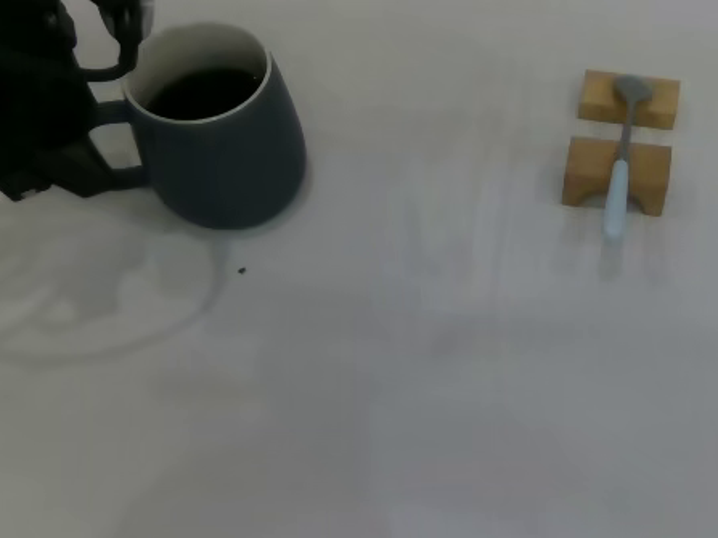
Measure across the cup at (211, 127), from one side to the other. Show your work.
Real size ~ 8.6 cm
Edge pixels: (141, 152), (291, 99)
Apparent size = sqrt((291 - 141)**2 + (152 - 99)**2) = 159 px
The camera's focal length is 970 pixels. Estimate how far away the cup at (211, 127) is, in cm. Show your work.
Distance = focal length * real size / apparent size = 970 * 8.6 / 159 = 52.5 cm
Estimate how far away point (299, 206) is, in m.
0.586
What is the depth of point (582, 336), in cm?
54.1
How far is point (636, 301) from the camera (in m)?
0.553
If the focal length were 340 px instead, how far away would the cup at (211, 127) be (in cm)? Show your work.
Distance = focal length * real size / apparent size = 340 * 8.6 / 159 = 18.4 cm
